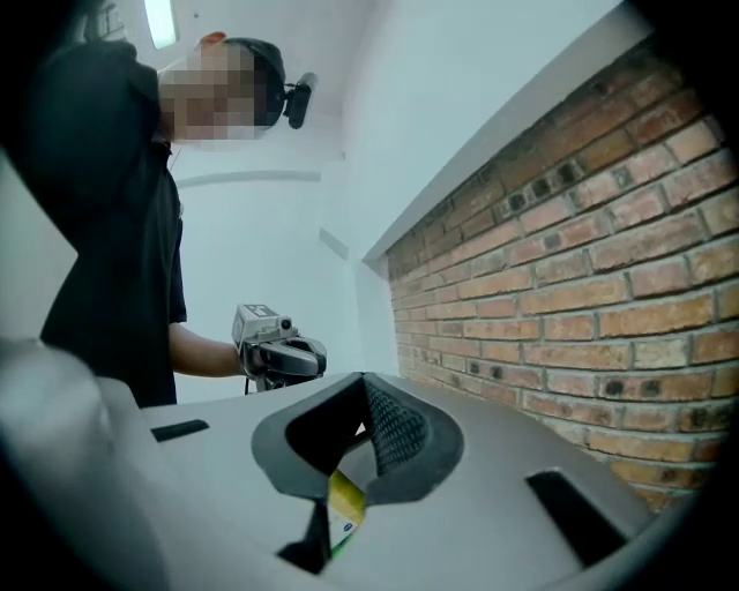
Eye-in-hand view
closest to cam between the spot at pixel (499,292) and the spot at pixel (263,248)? The spot at pixel (499,292).
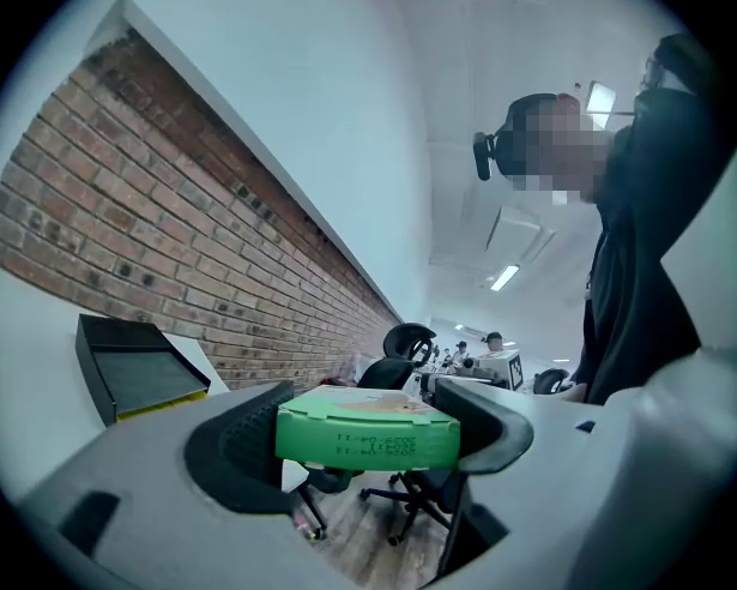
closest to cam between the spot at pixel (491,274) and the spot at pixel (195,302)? The spot at pixel (195,302).
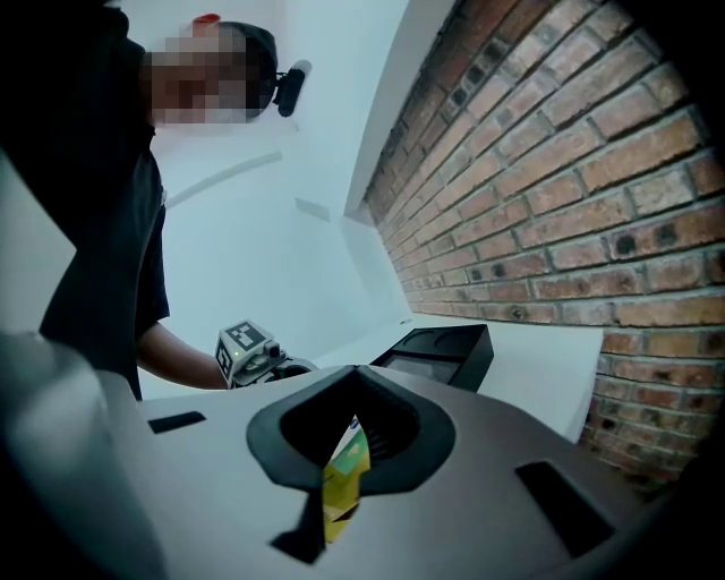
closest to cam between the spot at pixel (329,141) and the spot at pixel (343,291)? The spot at pixel (329,141).
